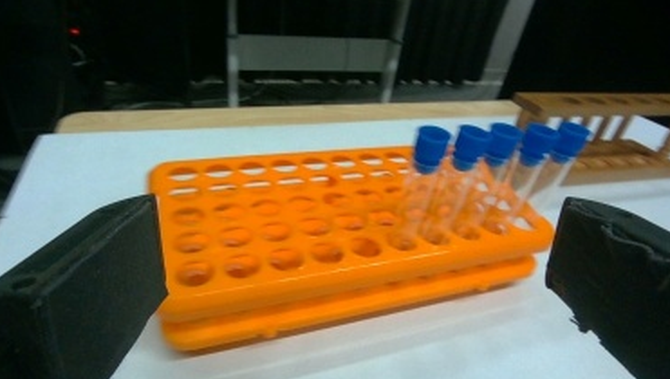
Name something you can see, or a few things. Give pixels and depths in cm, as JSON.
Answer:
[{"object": "rack", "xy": [315, 240], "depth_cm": 21.6}]

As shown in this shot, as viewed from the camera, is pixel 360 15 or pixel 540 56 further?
pixel 360 15

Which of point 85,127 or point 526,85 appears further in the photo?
point 526,85

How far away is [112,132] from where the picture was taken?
37.8 centimetres

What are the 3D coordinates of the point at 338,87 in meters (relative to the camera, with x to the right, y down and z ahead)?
(0.018, -0.604, 2.340)

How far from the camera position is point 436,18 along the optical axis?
2.379m

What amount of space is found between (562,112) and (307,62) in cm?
158.0

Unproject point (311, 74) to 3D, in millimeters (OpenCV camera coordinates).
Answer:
(-142, -674, 2315)

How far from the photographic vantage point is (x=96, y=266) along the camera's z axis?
2.50 inches

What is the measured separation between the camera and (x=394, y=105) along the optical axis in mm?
586

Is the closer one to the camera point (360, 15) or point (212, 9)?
point (212, 9)

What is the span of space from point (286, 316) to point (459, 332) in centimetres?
10.8

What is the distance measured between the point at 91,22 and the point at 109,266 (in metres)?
2.080

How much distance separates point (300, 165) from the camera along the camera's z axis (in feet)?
0.921

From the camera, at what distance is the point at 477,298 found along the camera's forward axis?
0.862 ft

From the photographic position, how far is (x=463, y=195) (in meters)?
0.212

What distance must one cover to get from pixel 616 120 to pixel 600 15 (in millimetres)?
876

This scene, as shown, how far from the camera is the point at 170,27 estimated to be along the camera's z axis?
4.923 ft
